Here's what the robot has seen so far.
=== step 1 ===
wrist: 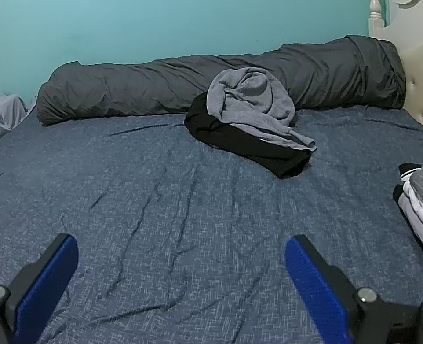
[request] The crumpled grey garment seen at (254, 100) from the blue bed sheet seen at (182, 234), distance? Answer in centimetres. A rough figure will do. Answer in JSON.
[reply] {"value_cm": 58}
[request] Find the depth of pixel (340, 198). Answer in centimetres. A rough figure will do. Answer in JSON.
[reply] {"value_cm": 62}
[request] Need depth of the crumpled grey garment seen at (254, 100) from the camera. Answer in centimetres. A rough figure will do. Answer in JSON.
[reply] {"value_cm": 95}
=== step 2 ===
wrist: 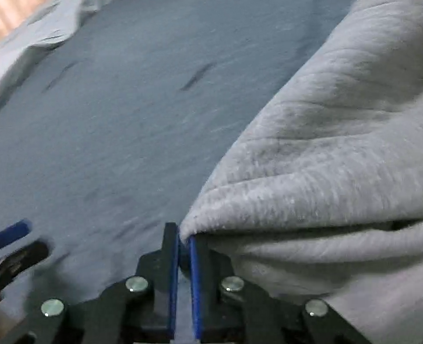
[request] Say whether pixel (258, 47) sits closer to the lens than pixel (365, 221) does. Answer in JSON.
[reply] {"value": false}
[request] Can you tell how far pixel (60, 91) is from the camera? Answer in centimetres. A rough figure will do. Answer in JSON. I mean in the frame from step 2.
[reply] {"value_cm": 61}
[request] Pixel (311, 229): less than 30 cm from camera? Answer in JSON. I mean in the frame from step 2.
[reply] {"value": true}
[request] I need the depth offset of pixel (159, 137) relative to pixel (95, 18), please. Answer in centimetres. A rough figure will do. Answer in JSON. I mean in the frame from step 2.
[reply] {"value_cm": -61}
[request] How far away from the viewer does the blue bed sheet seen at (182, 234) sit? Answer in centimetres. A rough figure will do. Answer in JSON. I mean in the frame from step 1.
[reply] {"value_cm": 59}
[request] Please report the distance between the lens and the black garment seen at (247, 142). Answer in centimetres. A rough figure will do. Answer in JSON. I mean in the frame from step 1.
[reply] {"value_cm": 83}
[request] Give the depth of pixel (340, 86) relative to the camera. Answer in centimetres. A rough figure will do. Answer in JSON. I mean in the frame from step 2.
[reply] {"value_cm": 15}
